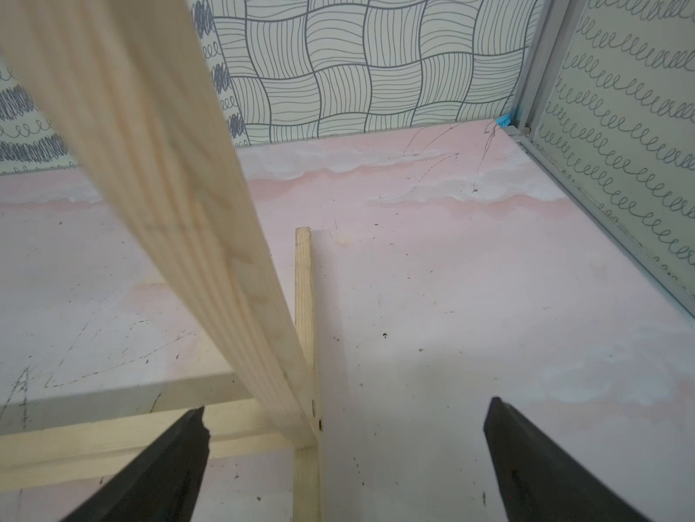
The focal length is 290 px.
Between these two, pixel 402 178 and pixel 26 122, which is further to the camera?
pixel 26 122

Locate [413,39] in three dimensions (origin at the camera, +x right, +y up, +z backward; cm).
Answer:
(8.1, 25.2, -35.2)

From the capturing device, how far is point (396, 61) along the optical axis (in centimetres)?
36.5

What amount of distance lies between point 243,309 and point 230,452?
133 mm

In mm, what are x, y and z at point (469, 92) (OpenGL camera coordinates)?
(169, 218, -404)

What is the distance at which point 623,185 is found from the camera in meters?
0.308

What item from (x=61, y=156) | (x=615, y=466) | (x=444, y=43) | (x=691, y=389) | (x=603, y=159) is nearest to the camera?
(x=615, y=466)

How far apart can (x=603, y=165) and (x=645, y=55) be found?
0.098 meters

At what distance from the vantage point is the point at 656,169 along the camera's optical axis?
0.275 meters

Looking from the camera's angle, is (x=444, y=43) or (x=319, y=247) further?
(x=444, y=43)

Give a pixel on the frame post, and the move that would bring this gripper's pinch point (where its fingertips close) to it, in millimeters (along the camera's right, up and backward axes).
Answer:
[134,158], offset (-27, 61, 59)

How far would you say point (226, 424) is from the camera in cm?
12.7

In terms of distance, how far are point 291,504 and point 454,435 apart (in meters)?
0.089

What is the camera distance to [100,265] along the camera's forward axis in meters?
0.257

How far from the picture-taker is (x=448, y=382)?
0.582 feet

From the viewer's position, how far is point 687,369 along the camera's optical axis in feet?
0.575

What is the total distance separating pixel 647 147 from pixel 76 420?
1.644 ft

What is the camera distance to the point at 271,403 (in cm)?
9.7
